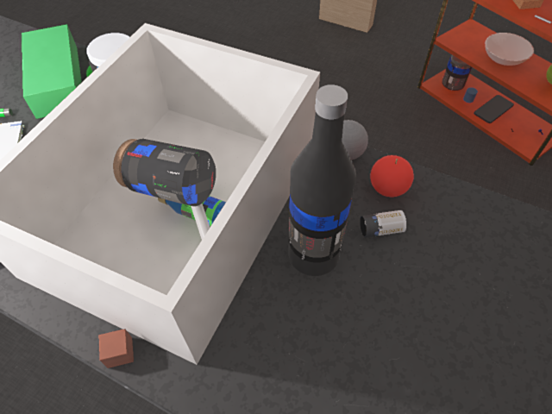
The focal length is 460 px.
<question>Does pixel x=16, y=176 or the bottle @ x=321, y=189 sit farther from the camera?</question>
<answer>That's pixel x=16, y=176.</answer>
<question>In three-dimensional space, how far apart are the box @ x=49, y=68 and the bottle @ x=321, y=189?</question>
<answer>Around 0.632 metres.</answer>
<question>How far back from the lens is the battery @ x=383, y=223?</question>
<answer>Somewhere near 0.677 metres.</answer>
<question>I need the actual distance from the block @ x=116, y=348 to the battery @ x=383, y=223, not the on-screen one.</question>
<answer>Somewhere around 0.401 metres.</answer>
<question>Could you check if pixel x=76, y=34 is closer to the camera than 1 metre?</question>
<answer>No</answer>
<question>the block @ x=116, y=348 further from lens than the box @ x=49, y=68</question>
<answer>No</answer>
